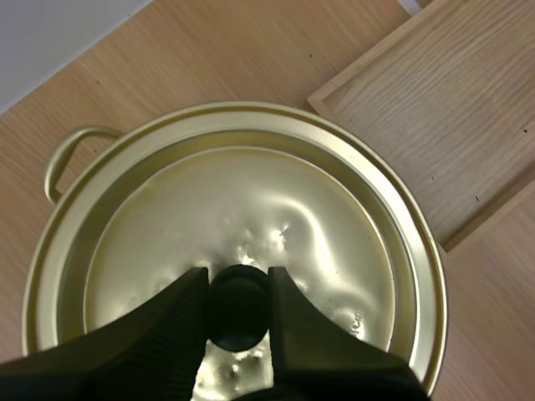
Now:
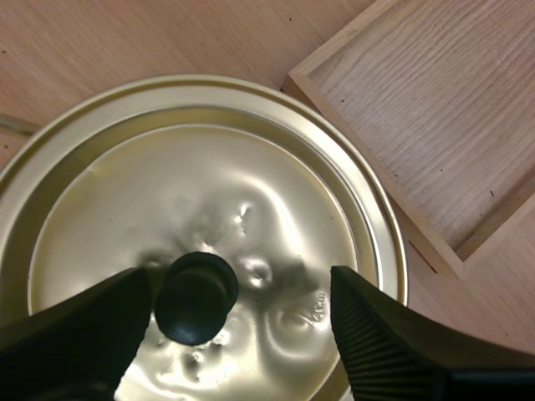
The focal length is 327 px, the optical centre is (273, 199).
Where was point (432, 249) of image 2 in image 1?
hidden
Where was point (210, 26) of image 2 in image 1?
[248, 62]
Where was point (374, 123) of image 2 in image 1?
[376, 138]
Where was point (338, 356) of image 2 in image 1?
hidden
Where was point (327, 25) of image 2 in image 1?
[340, 60]
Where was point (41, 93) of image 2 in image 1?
[122, 112]
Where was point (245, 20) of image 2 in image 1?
[275, 57]
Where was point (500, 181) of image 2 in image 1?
[484, 189]
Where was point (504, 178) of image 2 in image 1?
[488, 186]
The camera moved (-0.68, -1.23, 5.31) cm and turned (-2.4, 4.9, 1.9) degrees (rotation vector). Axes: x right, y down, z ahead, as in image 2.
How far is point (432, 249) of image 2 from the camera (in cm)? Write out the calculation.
In image 1: hidden, so can't triangulate
Estimated depth ≈ 19.5 cm
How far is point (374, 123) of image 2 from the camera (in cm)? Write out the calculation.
In image 1: (376, 138)
Lens distortion: small
Without the rotation = (376, 138) rotated by (2.4, -4.9, -1.9) degrees = (345, 122)
Disparity in x = 345 − 374 = -29 px
Pixels from centre = 345 − 273 = 72 px
Depth = (focal length × move right − pixels from centre × move ahead) ÷ disparity = (327 × (-0.68) − 72 × 5.31) ÷ (-29) = (-222.36 − 382.32) ÷ (-29) = -604.68 ÷ (-29) = 20.9 cm
